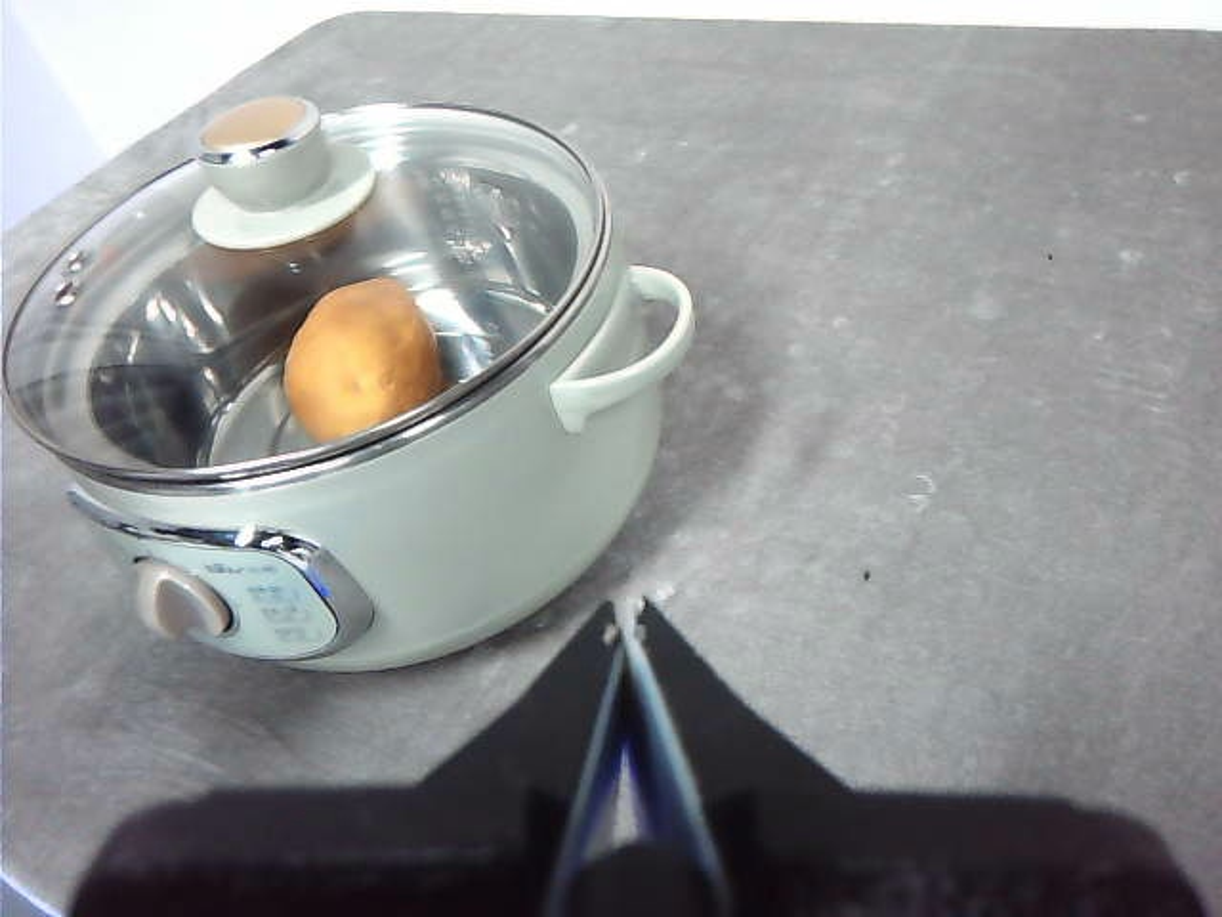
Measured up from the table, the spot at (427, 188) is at 0.11 m.
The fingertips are 0.20 m off the table.
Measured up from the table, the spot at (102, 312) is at 0.13 m.
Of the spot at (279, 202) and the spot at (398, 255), the spot at (398, 255) is lower.
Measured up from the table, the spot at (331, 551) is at 0.10 m.
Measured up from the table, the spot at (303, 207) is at 0.17 m.
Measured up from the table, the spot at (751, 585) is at 0.00 m.
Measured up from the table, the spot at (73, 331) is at 0.13 m.
